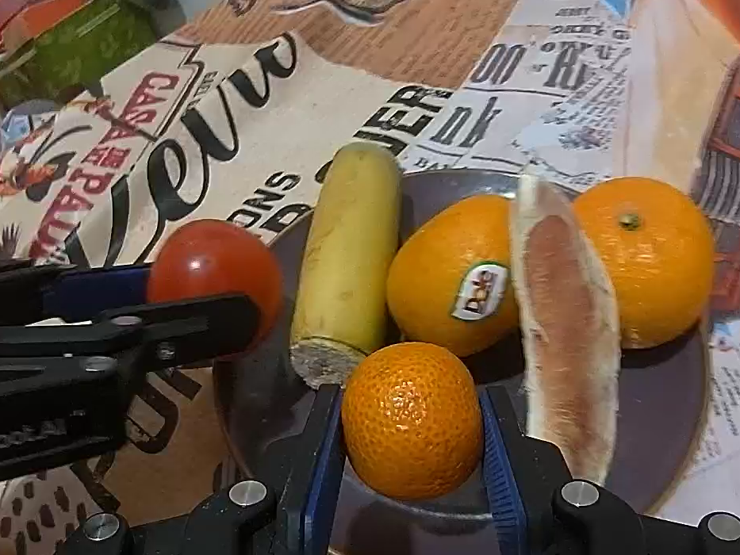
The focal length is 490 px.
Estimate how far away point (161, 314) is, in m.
0.120
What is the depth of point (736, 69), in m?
0.265
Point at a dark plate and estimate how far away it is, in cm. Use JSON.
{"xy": [442, 542], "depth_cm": 13.6}
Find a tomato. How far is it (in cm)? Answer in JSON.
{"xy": [208, 256], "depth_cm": 14.7}
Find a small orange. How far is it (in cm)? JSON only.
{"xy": [411, 407], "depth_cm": 10.2}
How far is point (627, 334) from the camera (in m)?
0.159
